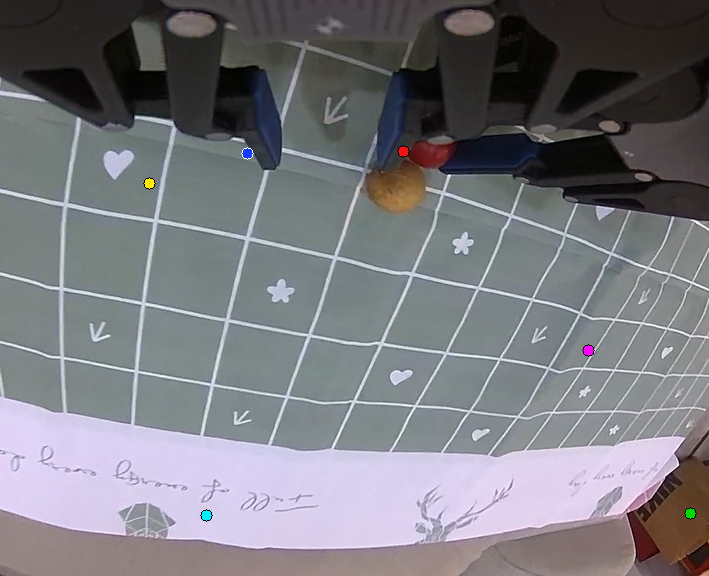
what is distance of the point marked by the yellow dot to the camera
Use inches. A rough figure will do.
around 8 in
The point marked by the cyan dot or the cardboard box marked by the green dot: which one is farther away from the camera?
the cardboard box marked by the green dot
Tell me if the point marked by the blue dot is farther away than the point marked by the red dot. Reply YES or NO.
YES
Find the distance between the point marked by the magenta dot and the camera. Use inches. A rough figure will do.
around 14 in
